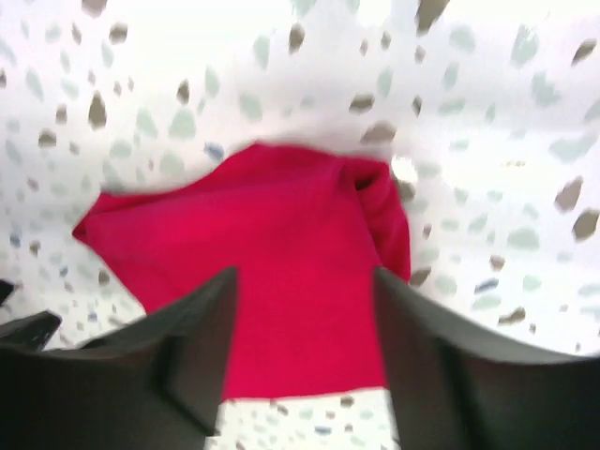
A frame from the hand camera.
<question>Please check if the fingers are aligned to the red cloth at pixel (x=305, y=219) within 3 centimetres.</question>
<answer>no</answer>
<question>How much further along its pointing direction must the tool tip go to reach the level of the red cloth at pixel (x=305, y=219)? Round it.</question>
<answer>approx. 7 centimetres</answer>
